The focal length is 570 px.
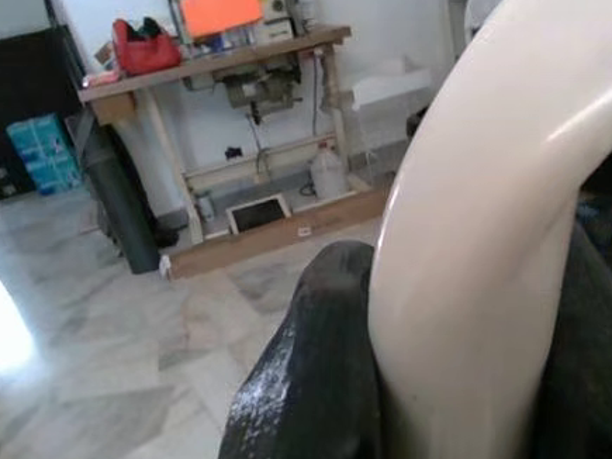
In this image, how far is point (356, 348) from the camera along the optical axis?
0.206 feet

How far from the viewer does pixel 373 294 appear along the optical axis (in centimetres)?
6.3

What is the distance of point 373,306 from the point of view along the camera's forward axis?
63mm

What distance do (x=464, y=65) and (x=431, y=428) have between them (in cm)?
4.1

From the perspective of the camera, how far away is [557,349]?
6.0cm

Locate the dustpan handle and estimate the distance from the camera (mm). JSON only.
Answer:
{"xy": [501, 283], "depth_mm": 55}

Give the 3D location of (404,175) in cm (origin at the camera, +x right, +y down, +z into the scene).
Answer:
(1.1, -0.6, 6.1)

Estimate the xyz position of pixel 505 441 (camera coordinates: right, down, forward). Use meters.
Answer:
(0.024, 0.025, 0.064)

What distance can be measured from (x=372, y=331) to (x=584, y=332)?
24 millimetres

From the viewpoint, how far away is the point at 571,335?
0.060m

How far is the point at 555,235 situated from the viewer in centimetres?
5.5

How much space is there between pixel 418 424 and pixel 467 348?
0.042 feet

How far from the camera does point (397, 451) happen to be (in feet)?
0.224

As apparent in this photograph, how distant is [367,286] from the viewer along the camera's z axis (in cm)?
6.9
